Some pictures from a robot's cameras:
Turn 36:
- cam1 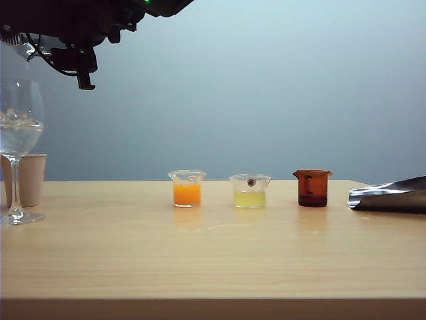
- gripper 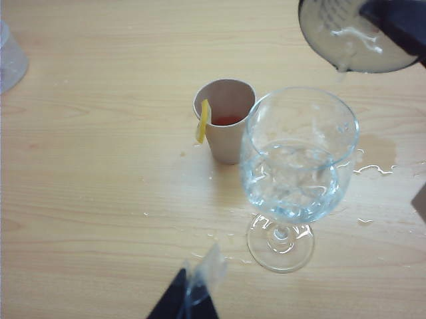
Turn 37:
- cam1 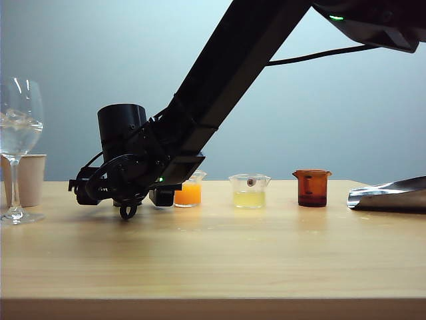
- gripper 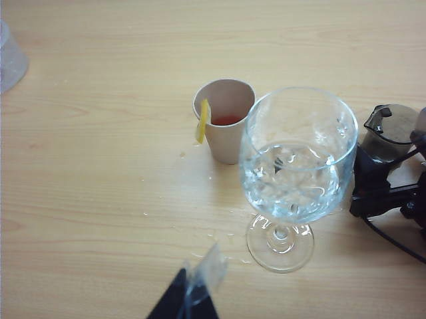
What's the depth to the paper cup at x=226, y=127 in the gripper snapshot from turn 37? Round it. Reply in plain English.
It's roughly 32 cm from the lens.
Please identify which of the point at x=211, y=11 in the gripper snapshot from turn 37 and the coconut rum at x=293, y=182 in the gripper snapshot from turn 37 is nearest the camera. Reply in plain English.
That would be the coconut rum at x=293, y=182 in the gripper snapshot from turn 37.
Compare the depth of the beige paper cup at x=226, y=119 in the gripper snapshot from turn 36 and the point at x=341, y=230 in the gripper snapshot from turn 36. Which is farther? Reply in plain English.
The beige paper cup at x=226, y=119 in the gripper snapshot from turn 36, it's more distant.
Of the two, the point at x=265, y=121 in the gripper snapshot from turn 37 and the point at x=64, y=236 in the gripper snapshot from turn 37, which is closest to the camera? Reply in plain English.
Pretty sure it's the point at x=265, y=121 in the gripper snapshot from turn 37.
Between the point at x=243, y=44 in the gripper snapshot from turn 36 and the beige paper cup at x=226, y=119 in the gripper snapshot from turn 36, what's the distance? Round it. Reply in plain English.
I'd say 21 cm.
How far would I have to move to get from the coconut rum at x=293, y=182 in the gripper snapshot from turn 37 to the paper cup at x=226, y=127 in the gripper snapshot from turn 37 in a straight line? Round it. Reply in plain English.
Roughly 14 cm in a straight line.
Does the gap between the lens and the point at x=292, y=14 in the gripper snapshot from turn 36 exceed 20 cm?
Yes.
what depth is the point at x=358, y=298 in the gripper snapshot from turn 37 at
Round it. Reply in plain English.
About 30 cm from the camera.
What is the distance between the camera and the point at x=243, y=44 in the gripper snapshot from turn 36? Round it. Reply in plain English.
It's 55 cm away.
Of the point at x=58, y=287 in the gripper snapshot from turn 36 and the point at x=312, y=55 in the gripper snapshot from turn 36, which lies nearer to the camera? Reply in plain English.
the point at x=58, y=287 in the gripper snapshot from turn 36
